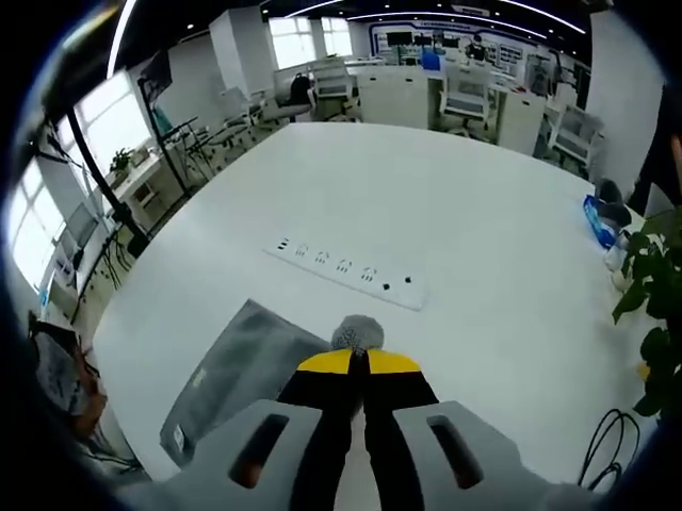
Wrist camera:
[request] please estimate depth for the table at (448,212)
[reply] 403 millimetres.
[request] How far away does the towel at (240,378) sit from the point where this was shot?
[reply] 250 millimetres.
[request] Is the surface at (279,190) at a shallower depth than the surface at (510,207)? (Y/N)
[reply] N.
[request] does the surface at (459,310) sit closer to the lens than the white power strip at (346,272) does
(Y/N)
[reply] Y.
